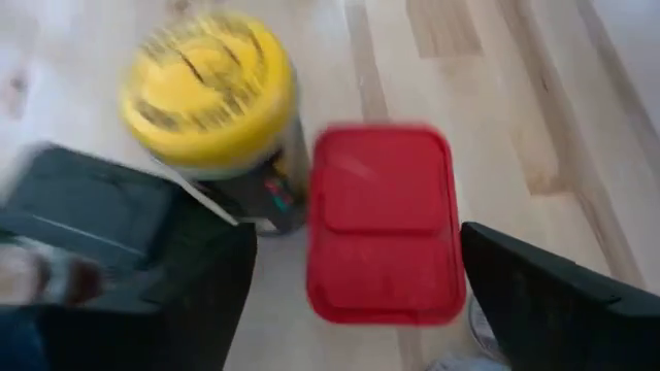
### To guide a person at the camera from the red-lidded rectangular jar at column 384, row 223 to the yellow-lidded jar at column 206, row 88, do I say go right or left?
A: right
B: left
B

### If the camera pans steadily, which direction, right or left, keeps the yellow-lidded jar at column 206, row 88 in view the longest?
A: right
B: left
B

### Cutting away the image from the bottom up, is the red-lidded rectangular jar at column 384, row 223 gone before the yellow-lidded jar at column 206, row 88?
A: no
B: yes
B

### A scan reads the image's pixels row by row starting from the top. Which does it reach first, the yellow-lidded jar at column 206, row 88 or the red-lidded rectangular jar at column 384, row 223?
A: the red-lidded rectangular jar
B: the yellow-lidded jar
B

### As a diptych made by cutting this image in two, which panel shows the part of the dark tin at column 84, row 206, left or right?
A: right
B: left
B

